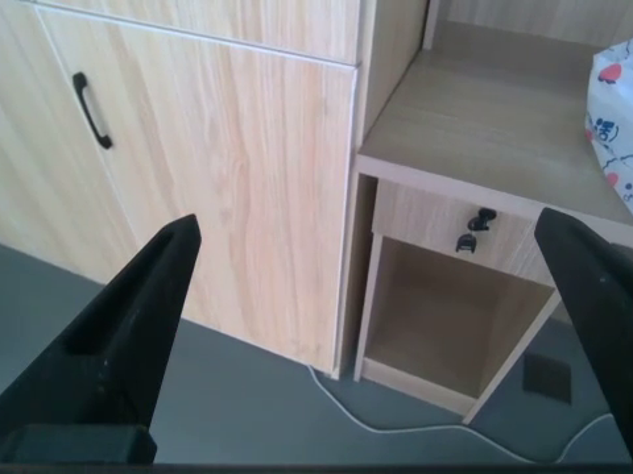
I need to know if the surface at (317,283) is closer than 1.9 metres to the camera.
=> yes
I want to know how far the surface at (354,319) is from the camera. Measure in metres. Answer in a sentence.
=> Looking through the camera, the surface at (354,319) is about 0.93 metres away.
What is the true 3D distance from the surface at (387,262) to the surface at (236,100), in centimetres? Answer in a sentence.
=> The segment joining the surface at (387,262) and the surface at (236,100) has a length of 40 centimetres.
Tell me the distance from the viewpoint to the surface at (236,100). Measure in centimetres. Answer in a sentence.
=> In this image, the depth of the surface at (236,100) is roughly 57 centimetres.
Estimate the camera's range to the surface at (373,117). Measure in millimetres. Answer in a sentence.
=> The surface at (373,117) has a depth from the camera of 582 millimetres.
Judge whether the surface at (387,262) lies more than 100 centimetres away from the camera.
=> no
